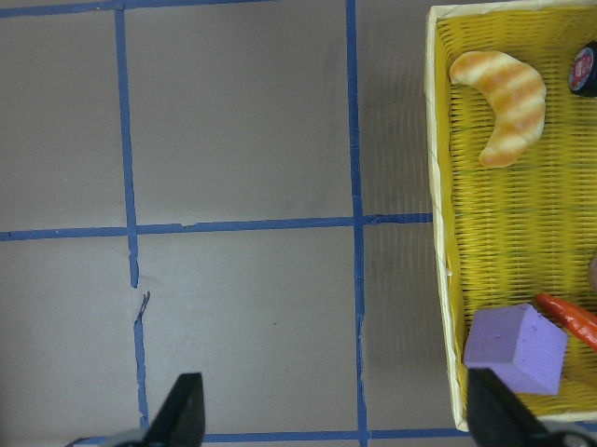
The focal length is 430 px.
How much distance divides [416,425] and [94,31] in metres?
0.548

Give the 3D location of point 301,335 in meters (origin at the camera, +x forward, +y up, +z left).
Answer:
(0.472, -0.121, -0.002)

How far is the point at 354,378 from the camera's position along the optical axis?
0.473m

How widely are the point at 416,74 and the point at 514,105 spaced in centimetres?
10.1

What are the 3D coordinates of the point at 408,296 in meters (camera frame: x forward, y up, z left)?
(0.465, -0.077, -0.116)

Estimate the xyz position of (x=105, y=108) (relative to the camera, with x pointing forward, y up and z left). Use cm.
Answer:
(46.2, 12.5, 20.7)

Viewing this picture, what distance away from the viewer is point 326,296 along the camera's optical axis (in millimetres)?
468

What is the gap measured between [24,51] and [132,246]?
0.238 m

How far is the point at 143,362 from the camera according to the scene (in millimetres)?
481

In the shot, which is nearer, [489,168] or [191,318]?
[489,168]

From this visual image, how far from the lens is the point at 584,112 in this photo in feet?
1.446

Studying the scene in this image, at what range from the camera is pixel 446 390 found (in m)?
0.470

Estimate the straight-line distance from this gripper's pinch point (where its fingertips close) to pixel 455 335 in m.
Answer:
0.268

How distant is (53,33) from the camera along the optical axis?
45.9 centimetres

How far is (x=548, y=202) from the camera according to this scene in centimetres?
44.8

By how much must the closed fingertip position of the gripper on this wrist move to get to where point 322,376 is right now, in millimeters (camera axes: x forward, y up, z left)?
(314, -109, -13)

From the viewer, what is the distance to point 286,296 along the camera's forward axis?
470 mm

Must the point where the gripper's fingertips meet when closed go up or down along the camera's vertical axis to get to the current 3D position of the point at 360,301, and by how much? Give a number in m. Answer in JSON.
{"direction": "down", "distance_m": 0.024}

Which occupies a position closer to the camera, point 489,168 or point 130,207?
point 489,168

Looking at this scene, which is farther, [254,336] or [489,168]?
[254,336]

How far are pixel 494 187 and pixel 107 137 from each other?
41.2 cm

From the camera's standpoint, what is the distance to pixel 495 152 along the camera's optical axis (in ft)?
1.387

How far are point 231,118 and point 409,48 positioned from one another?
198 millimetres

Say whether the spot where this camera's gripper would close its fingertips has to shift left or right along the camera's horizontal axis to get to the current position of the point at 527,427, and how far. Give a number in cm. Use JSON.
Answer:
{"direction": "right", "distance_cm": 4.6}

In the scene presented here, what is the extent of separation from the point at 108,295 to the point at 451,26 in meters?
0.444
